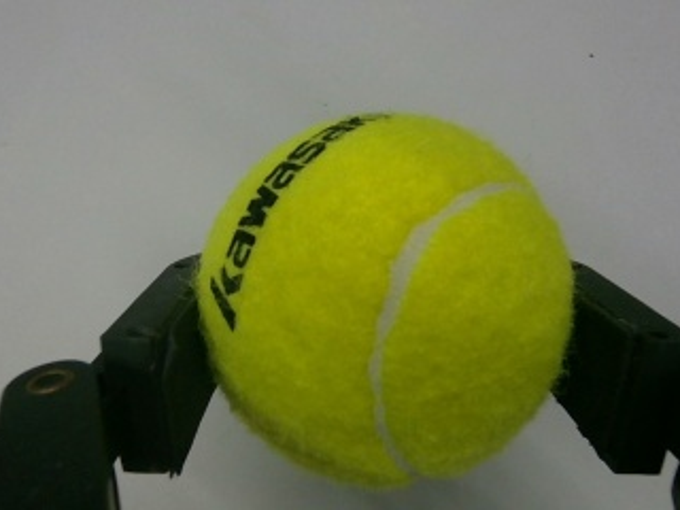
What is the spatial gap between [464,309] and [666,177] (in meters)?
0.154

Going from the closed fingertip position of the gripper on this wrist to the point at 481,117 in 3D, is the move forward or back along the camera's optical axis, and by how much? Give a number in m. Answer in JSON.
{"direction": "forward", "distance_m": 0.064}

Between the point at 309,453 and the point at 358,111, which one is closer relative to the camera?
the point at 309,453

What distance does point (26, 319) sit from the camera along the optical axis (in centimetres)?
15.0

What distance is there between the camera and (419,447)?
6.6 centimetres

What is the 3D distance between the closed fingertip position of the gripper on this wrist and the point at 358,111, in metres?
0.089

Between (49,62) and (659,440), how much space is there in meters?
0.226

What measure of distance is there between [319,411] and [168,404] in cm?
2.3

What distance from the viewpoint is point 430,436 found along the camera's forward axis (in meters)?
0.066

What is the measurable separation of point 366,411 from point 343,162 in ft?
0.117

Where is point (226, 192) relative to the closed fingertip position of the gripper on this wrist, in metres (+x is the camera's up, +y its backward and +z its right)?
(0.029, -0.053, -0.048)

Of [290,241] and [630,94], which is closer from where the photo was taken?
[290,241]

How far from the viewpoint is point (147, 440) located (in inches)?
2.72

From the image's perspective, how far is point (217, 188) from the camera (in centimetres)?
16.6

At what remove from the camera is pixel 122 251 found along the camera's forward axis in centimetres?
15.8

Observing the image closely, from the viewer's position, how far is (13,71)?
181mm

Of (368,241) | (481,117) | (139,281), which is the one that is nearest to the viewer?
(368,241)

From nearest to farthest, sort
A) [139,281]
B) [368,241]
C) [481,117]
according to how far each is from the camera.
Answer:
[368,241], [139,281], [481,117]

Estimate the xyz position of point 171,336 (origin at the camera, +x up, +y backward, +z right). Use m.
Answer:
(-0.013, -0.070, -0.026)

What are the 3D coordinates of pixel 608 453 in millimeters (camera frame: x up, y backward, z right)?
(-33, -76, 44)

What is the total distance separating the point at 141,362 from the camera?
0.215 feet

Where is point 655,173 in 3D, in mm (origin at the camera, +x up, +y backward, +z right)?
(30, -171, 117)

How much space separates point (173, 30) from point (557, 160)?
16.1cm

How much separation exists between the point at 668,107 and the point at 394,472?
7.35 inches

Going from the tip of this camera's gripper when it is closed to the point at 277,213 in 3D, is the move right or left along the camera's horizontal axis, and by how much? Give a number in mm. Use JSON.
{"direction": "left", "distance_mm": 17}

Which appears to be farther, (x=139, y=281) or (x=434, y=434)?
(x=139, y=281)

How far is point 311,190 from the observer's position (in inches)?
2.65
